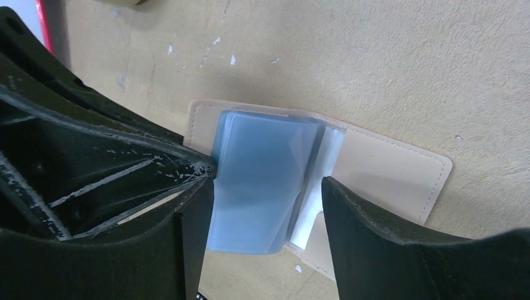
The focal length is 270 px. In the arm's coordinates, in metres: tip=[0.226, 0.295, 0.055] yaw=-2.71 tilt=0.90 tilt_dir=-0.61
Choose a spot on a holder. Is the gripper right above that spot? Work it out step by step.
Holder: at (387, 162)
Spot straight below the gripper: (277, 178)
Error right in the image ≈ 0.054 m
Error up in the image ≈ 0.009 m
Image right, in the arm's axes = (cos(yaw), sin(yaw)) = (cos(-2.71), sin(-2.71)) = (-0.908, -0.418)
Image up, in the arm's axes = (-sin(yaw), cos(yaw)) = (0.418, -0.908)
Move = error right × image right + error up × image up = 0.054 × (-0.908, -0.418) + 0.009 × (0.418, -0.908) = (-0.045, -0.031) m
New position = tip + move = (0.226, 0.295) + (-0.045, -0.031) = (0.181, 0.264) m
Length of the move = √((-0.045)² + (-0.031)²) = 0.055 m
Lined up (within 0.02 m)? 0.055 ≥ 0.02, so no
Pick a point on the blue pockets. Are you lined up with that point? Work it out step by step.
Blue pockets: at (262, 181)
Spot straight below the gripper: (277, 178)
Error right in the image ≈ -0.008 m
Error up in the image ≈ -0.002 m
Image right, in the arm's axes = (cos(yaw), sin(yaw)) = (cos(-2.71), sin(-2.71)) = (-0.908, -0.418)
Image up, in the arm's axes = (-sin(yaw), cos(yaw)) = (0.418, -0.908)
Move = error right × image right + error up × image up = -0.008 × (-0.908, -0.418) + (-0.002) × (0.418, -0.908) = (0.006, 0.005) m
New position = tip + move = (0.226, 0.295) + (0.006, 0.005) = (0.232, 0.300) m
Length of the move = √(0.006² + 0.005²) = 0.008 m
Lined up (within 0.02 m)? 0.008 < 0.02, so yes
